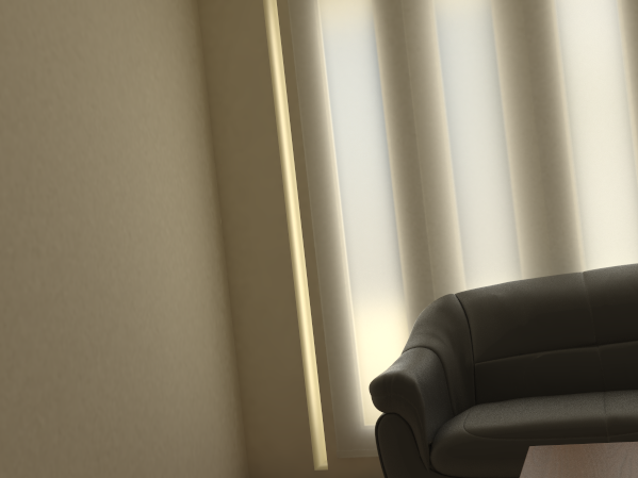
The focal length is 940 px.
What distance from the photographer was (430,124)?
4.44 m

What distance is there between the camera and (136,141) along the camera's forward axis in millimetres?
3983

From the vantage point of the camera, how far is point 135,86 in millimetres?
4029

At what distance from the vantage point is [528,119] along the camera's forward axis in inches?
170

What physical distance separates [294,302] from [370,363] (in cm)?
48

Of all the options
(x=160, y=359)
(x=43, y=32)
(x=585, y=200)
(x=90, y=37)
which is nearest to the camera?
(x=43, y=32)

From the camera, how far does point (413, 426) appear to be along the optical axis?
3.45 metres

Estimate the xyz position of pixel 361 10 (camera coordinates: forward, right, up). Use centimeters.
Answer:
(452, 20, 110)

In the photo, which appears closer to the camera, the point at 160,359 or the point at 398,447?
the point at 398,447

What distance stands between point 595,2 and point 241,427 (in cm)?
263

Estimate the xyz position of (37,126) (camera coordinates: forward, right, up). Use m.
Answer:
(3.28, -0.98, 0.39)

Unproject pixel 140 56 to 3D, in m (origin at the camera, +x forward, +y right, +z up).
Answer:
(4.10, -0.78, 0.79)

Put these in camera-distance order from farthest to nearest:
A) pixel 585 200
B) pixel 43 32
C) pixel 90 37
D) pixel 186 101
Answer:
pixel 186 101, pixel 585 200, pixel 90 37, pixel 43 32

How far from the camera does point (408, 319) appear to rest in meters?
4.49

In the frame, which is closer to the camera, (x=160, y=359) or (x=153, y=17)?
(x=160, y=359)

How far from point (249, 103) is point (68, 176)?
1468mm

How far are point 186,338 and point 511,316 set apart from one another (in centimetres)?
143

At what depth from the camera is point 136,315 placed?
3.82m

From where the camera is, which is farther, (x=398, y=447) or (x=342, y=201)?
(x=342, y=201)

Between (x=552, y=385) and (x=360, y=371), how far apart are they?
1029 mm

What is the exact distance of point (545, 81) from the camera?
14.1ft

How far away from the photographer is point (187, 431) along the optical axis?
4.15 metres

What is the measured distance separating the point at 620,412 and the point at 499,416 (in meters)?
0.43
